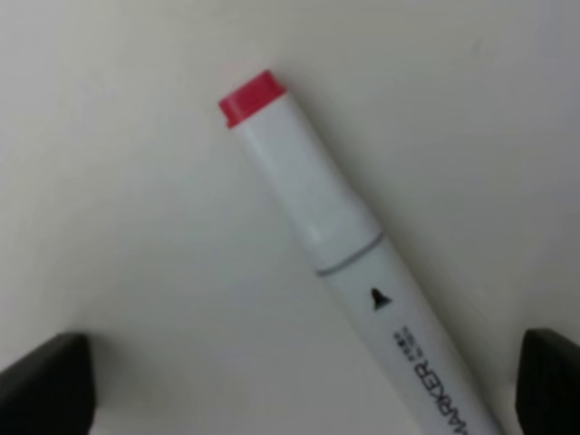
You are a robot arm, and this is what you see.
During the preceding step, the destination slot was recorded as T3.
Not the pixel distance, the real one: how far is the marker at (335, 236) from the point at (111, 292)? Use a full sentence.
Measured point to point, the marker at (335, 236) and the point at (111, 292) are 49 mm apart.

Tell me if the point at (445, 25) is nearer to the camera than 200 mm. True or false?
true

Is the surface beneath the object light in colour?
Yes, it is light.

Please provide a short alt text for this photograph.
A white marker with a red end lies on a pale surface between two dark gripper fingers.

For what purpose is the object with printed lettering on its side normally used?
Writing or drawing

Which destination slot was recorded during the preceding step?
Slot T3

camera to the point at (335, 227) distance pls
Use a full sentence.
The depth at the point at (335, 227) is 102 mm.

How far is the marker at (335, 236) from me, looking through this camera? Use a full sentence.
The marker at (335, 236) appears at a camera distance of 102 mm.

